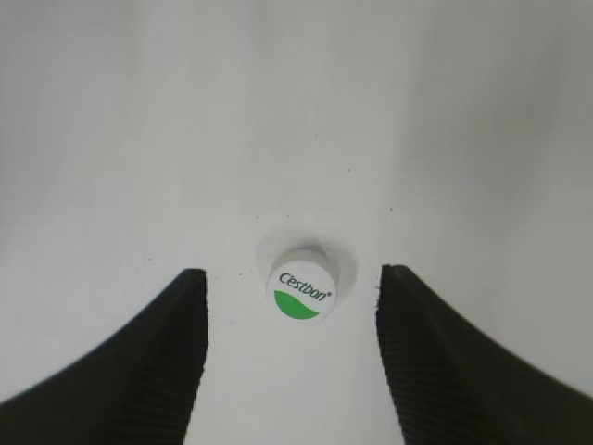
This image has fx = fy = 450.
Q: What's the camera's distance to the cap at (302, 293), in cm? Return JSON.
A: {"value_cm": 15.6}
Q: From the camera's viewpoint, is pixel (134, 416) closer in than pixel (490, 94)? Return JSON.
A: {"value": true}
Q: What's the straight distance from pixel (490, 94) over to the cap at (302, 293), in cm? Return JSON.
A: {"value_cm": 10.5}
